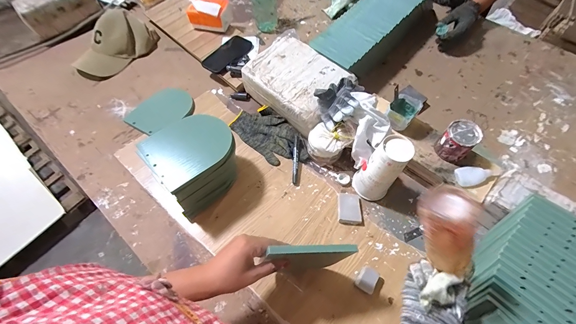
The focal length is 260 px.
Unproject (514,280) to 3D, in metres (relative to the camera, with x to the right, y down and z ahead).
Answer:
(0.358, 0.186, 0.411)

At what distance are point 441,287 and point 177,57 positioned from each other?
0.979 m

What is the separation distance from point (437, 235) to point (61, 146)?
0.898 meters

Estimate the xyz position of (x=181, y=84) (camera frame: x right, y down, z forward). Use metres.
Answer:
(-0.346, -0.250, 0.843)

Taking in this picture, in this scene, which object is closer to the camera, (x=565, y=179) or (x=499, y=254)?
(x=499, y=254)

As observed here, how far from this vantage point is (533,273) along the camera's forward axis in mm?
416

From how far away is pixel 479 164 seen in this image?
0.585 meters

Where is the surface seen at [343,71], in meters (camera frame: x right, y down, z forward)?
(0.149, -0.240, 0.695)

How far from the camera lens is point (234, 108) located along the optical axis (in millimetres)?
782

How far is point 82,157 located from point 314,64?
0.670 metres

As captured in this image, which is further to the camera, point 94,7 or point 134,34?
point 94,7

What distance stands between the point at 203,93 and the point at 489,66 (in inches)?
35.26

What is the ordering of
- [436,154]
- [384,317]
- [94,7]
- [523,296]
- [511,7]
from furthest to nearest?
1. [511,7]
2. [94,7]
3. [436,154]
4. [384,317]
5. [523,296]

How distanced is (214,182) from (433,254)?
16.88 inches

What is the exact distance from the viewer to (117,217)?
0.605m

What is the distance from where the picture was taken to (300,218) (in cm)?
61.1

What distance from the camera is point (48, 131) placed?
0.748 meters

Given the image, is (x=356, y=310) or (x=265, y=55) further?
(x=265, y=55)

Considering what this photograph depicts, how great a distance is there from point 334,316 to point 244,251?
26.5 centimetres

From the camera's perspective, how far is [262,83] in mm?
683

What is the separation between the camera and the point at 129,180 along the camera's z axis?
26.03 inches

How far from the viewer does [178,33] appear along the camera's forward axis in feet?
3.014

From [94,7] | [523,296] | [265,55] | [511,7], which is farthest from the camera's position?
[511,7]
